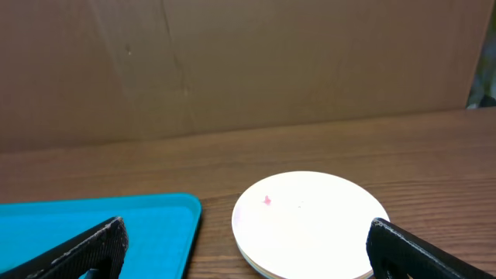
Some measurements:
the white round plastic plate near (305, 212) sideways correction (millimeters; positive means left) = -78
forward reach from the fingertips to the white round plastic plate (millimeters) = 190
